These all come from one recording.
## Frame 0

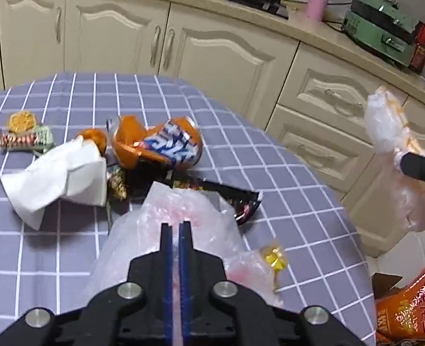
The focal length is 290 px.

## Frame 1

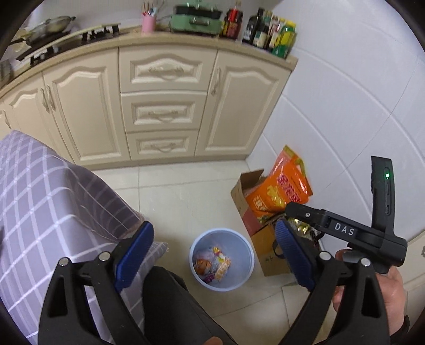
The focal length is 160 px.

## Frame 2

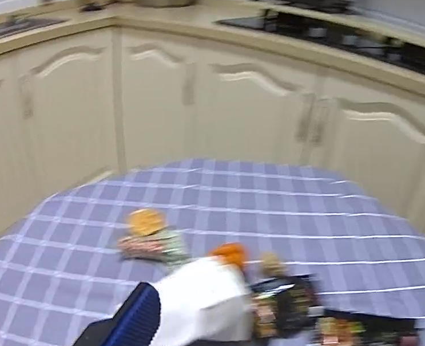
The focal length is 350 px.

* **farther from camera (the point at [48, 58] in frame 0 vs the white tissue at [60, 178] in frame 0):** The point at [48, 58] in frame 0
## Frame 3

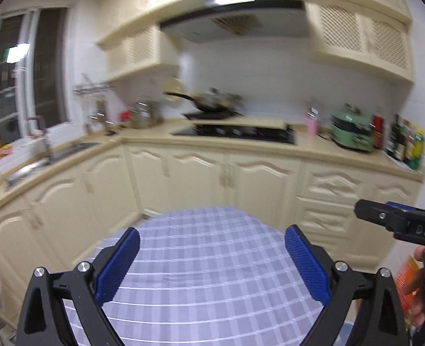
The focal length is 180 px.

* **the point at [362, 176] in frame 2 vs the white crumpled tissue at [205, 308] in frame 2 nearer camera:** The white crumpled tissue at [205, 308] in frame 2
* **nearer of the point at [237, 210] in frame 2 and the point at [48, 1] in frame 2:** The point at [237, 210] in frame 2
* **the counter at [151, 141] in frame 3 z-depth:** 45 inches
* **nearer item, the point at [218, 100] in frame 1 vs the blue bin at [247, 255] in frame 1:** The blue bin at [247, 255] in frame 1
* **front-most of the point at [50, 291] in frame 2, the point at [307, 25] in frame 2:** The point at [50, 291] in frame 2
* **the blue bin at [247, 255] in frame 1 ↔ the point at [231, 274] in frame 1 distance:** 7 inches
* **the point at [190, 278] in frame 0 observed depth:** 4 inches
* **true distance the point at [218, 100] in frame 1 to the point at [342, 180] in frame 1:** 27 inches
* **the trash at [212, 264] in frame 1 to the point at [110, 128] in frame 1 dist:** 33 inches
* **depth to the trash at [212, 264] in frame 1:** 28 inches
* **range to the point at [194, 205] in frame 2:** 16 inches
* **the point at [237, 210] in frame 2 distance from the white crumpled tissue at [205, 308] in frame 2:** 7 inches
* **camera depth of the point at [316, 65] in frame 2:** 34 inches
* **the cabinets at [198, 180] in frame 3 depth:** 44 inches
